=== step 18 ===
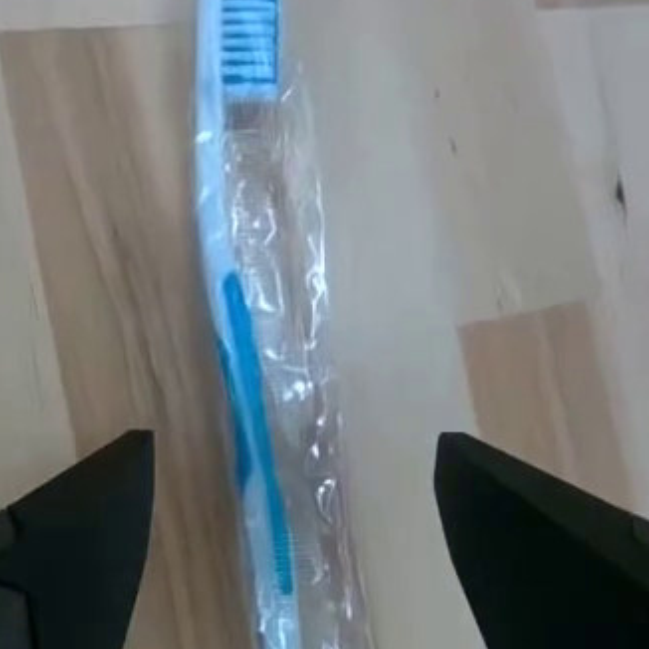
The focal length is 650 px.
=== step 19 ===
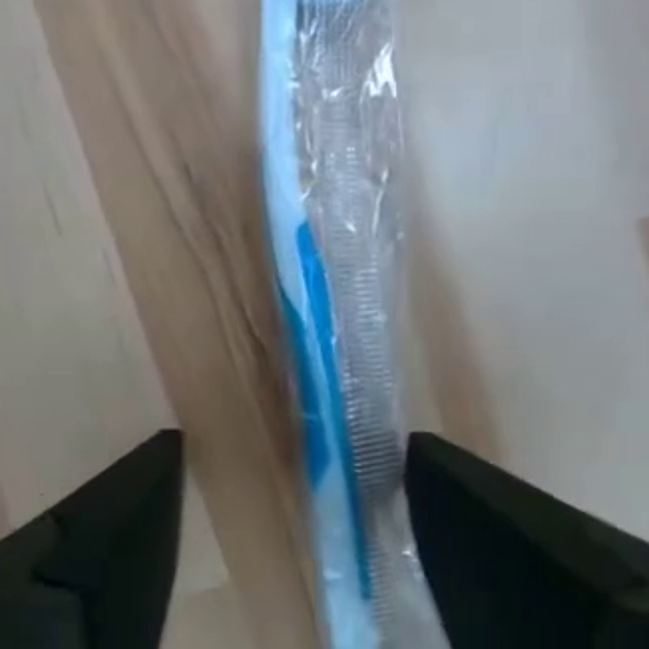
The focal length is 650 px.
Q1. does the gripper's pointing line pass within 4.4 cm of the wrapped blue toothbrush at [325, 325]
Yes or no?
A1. Yes

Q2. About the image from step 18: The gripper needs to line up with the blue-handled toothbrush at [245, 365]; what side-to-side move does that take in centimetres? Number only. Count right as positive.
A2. -0.9

